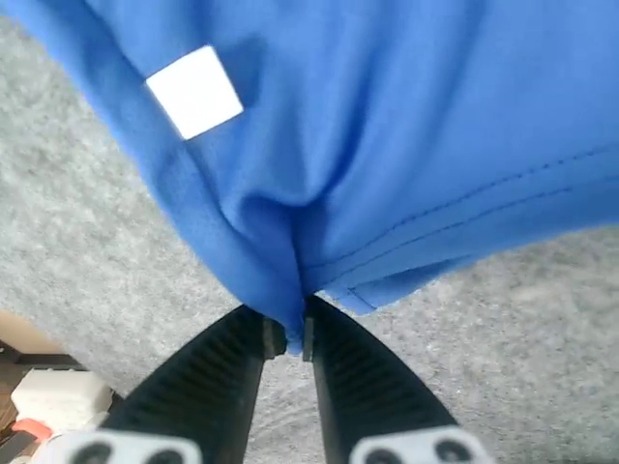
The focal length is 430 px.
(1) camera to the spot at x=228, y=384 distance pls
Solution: 3.8 inches
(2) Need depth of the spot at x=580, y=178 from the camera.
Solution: 3.8 inches
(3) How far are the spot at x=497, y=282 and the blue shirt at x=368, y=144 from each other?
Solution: 2.4 inches
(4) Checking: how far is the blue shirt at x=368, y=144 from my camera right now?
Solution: 4.1 inches
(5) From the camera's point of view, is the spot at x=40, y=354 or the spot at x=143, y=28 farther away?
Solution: the spot at x=40, y=354
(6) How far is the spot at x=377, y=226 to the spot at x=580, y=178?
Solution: 1.9 inches
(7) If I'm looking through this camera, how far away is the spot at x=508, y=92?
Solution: 3.6 inches
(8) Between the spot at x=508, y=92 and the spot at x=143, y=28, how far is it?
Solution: 3.2 inches
